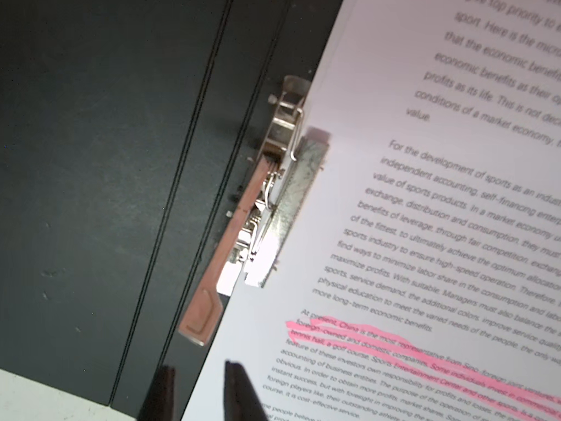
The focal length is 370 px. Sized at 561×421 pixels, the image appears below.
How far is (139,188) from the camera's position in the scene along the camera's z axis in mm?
153

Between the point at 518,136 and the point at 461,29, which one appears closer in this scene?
the point at 461,29

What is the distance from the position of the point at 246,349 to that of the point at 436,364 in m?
0.092

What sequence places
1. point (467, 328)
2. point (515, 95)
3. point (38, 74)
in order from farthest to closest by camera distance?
point (467, 328) → point (515, 95) → point (38, 74)

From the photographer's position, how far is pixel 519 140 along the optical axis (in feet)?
0.516

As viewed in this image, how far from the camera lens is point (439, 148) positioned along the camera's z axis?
15.6 cm

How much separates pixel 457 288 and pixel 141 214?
5.65 inches

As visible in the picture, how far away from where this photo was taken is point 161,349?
0.646ft

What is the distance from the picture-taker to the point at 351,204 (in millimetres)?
164

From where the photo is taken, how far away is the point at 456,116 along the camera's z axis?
15.1 centimetres

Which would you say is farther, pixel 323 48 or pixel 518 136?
pixel 518 136

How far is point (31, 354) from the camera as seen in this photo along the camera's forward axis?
195 millimetres

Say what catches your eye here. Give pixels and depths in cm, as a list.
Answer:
- clip (281, 189): 15.7 cm

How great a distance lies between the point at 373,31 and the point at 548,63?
0.059m

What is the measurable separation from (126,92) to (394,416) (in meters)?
0.208

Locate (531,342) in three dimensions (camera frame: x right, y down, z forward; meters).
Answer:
(0.109, 0.054, 0.205)

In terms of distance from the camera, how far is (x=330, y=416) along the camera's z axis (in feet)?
0.740

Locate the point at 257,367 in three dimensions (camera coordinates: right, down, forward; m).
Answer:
(-0.015, 0.077, 0.206)
